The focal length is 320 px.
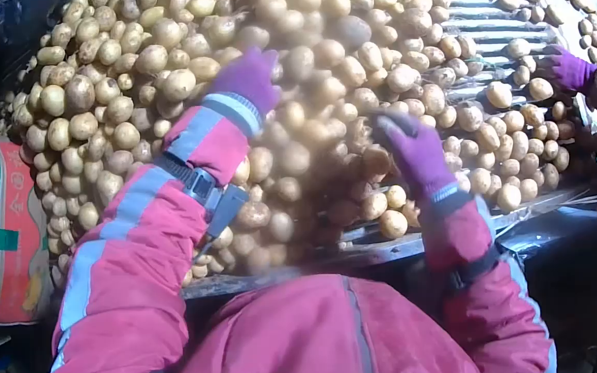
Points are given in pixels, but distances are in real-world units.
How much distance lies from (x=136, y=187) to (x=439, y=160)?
344mm

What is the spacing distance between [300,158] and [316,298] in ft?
0.835

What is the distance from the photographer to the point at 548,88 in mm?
498

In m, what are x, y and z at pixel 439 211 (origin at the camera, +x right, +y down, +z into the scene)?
(0.164, 0.029, 0.346)

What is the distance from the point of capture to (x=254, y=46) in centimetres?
45.1

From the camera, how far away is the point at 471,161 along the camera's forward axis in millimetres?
506

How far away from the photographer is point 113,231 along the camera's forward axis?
270mm

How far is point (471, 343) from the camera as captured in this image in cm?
28.1

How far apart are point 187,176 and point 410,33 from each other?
1.526ft

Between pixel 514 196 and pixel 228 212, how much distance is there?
1.594 feet

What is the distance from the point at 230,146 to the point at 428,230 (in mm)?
258

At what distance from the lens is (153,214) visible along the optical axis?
0.955ft

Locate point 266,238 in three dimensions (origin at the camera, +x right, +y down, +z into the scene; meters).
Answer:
(-0.053, 0.086, 0.528)

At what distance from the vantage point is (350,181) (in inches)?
20.18

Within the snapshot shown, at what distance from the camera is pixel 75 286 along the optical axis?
0.211m

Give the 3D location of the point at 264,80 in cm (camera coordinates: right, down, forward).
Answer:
(-4.9, -15.1, 43.4)

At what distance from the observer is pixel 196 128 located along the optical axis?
33.4cm

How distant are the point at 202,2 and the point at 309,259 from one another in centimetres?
49.9
